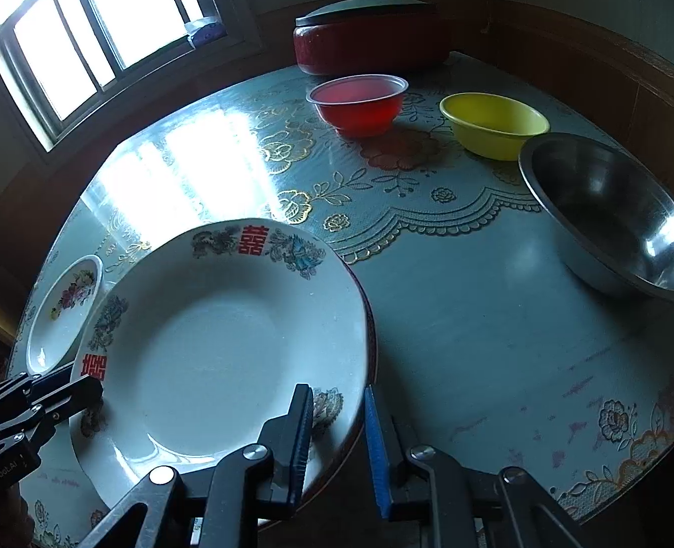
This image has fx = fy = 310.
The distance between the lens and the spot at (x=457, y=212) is 227 mm.
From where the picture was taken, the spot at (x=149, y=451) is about 132 mm away.
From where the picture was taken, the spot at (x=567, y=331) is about 150 mm away.
